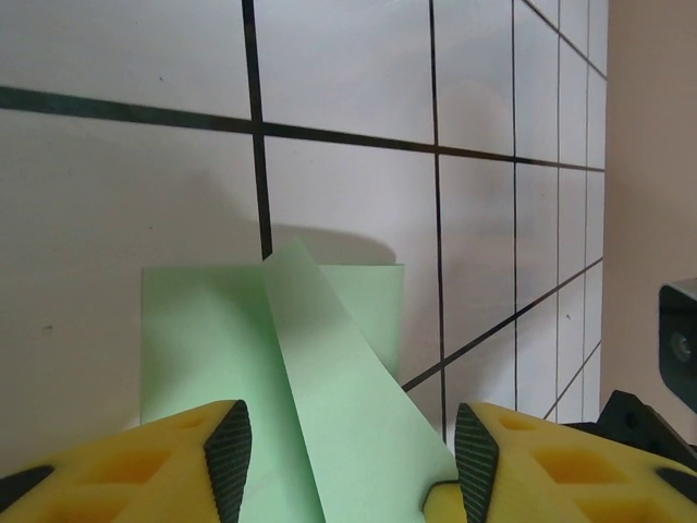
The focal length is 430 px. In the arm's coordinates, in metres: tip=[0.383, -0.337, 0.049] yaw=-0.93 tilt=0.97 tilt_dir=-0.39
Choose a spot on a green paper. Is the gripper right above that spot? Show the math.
Green paper: at (211, 349)
Going straight down, the gripper lands at: (243, 386)
Offset right in the picture ≈ -0.010 m
Offset up in the picture ≈ 0.012 m
Picture right, in the arm's axes = (cos(yaw), sin(yaw)) = (cos(-0.93), sin(-0.93)) = (0.598, -0.802)
Picture up, in the arm's axes = (-sin(yaw), cos(yaw)) = (0.802, 0.598)
Move = offset right × picture right + offset up × picture up = -0.010 × (0.598, -0.802) + 0.012 × (0.802, 0.598) = (0.004, 0.015) m
New position = tip + move = (0.383, -0.337) + (0.004, 0.015) = (0.387, -0.322) m
Length of the move = √(0.004² + 0.015²) = 0.016 m
Lined up (within 0.02 m)? 0.016 < 0.02, so yes
